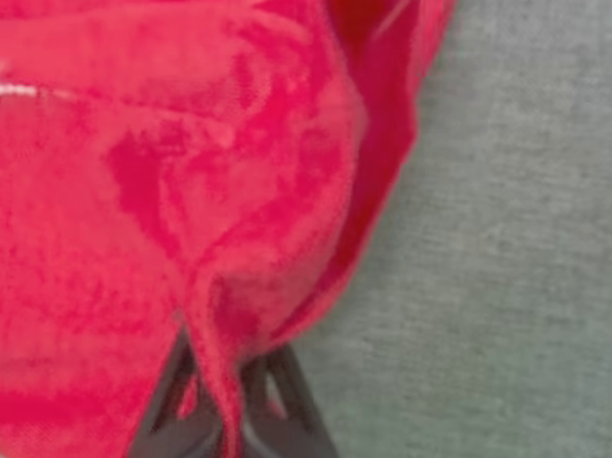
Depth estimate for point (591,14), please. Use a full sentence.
Looking through the camera, point (591,14) is about 0.131 m away.

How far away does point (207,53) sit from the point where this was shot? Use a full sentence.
From the viewpoint of this photo, point (207,53) is 0.129 m away.

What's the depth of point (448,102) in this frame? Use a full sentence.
Relative to the camera, point (448,102) sits at a depth of 0.130 m.

